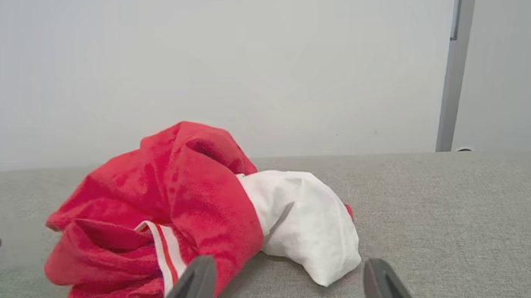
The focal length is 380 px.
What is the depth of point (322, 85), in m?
0.615
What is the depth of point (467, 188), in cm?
35.0
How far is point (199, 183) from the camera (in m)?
0.245
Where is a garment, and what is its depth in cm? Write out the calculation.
Location: (178, 201)
Edges: (57, 245), (329, 188)
Apparent size = √((329 − 57)² + (245 − 188)²) = 278 px
Real size ≈ 17.4 cm
Depth = focal length × real size / apparent size = 380 × 17.4 / 278 = 23.8 cm
